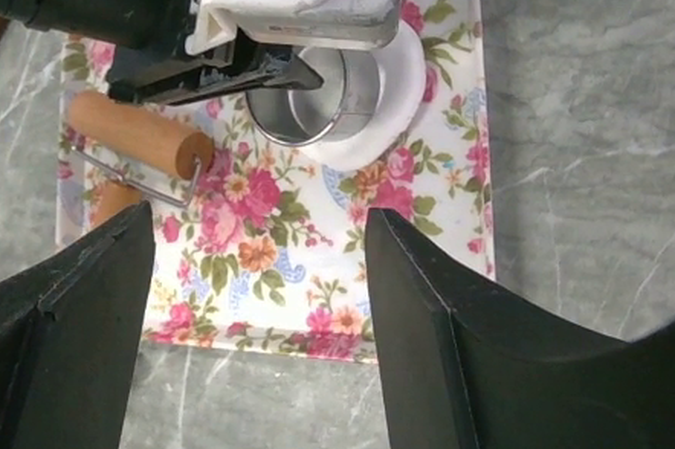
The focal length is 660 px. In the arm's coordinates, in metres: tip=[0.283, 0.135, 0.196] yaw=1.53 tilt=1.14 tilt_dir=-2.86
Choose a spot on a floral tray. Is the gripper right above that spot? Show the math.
Floral tray: at (261, 272)
Where the gripper would land: (510, 237)
Error right in the picture ≈ -0.136 m
Error up in the picture ≈ -0.017 m
Picture right, in the arm's axes = (cos(yaw), sin(yaw)) = (cos(1.53), sin(1.53)) = (0.041, 0.999)
Picture up, in the arm's axes = (-sin(yaw), cos(yaw)) = (-0.999, 0.041)
Move = error right × picture right + error up × picture up = -0.136 × (0.041, 0.999) + (-0.017) × (-0.999, 0.041) = (0.011, -0.137) m
Goal = tip + move = (0.283, 0.135) + (0.011, -0.137) = (0.294, -0.002) m
Length of the move = √(0.011² + (-0.137)²) = 0.137 m
Lined up (within 0.02 m)? 0.137 ≥ 0.02, so no
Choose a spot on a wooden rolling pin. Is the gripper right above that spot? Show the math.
Wooden rolling pin: at (150, 138)
Where the gripper would land: (510, 237)
Error right in the picture ≈ -0.193 m
Error up in the picture ≈ 0.059 m
Picture right, in the arm's axes = (cos(yaw), sin(yaw)) = (cos(1.53), sin(1.53)) = (0.041, 0.999)
Picture up, in the arm's axes = (-sin(yaw), cos(yaw)) = (-0.999, 0.041)
Move = error right × picture right + error up × picture up = -0.193 × (0.041, 0.999) + 0.059 × (-0.999, 0.041) = (-0.067, -0.190) m
Goal = tip + move = (0.283, 0.135) + (-0.067, -0.190) = (0.216, -0.055) m
Length of the move = √((-0.067)² + (-0.190)²) = 0.201 m
Lined up (within 0.02 m)? 0.201 ≥ 0.02, so no
